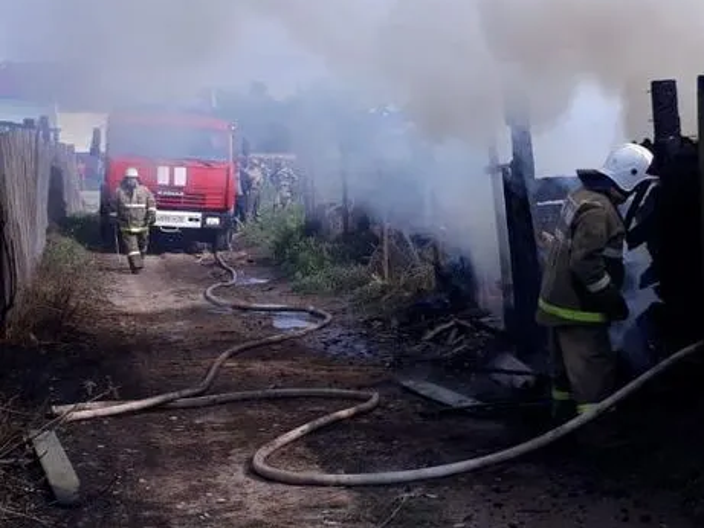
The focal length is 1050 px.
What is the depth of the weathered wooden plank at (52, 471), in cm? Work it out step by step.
Opposite edges: (41, 429), (72, 504)
True size ~ 38.0 cm
Apparent size = sqrt((72 - 41)**2 + (504 - 429)**2) = 81 px
Depth = focal length * true size / apparent size = 1050 * 38.0 / 81 = 492.6 cm
